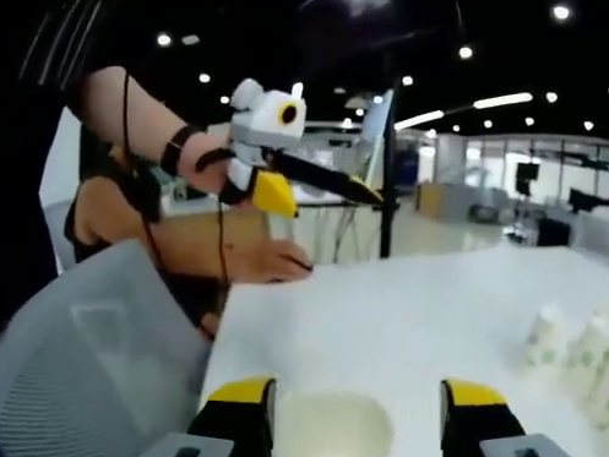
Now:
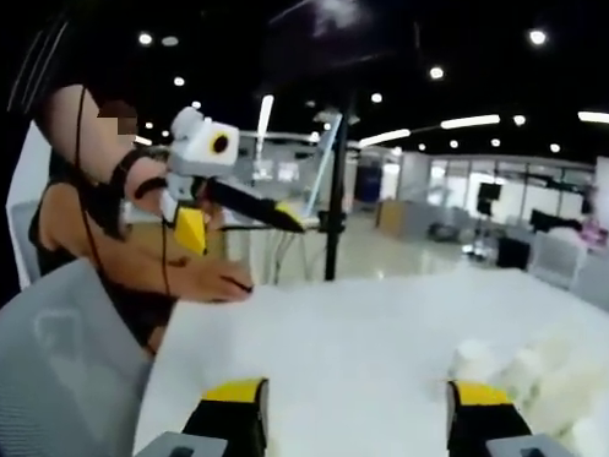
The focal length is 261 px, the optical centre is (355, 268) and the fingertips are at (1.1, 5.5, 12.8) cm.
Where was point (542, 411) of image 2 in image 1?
out of view
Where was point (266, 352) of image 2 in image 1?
[329, 332]
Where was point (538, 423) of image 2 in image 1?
out of view
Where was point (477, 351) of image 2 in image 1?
[556, 315]
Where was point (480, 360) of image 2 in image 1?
[561, 325]
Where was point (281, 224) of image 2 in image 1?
[355, 196]
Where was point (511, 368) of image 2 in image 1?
[587, 333]
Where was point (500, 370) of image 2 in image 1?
[578, 336]
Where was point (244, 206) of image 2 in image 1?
[315, 178]
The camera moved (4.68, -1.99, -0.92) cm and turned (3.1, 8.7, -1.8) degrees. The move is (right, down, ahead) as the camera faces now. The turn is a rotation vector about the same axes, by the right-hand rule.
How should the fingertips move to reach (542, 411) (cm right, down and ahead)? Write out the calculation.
Match in image 1: out of view, so can't triangulate
Estimated depth ≈ 18.1 cm
Right of the camera ≈ 18.7 cm
Down from the camera ≈ 14.3 cm
From the fingertips = (right, down, depth) - fingertips = (18.7, 14.3, 18.1) - (1.1, 5.5, 12.8) = (17.6, 8.8, 5.3) cm
Between the fingers? no
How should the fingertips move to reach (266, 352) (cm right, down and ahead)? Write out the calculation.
Match in image 1: (329, 332)
Lens distortion: too large to triangulate
Estimated depth ≈ 34.6 cm
Right of the camera ≈ -12.7 cm
Down from the camera ≈ 12.1 cm
From the fingertips = (right, down, depth) - fingertips = (-12.7, 12.1, 34.6) - (1.1, 5.5, 12.8) = (-13.8, 6.6, 21.8) cm
Between the fingers? no
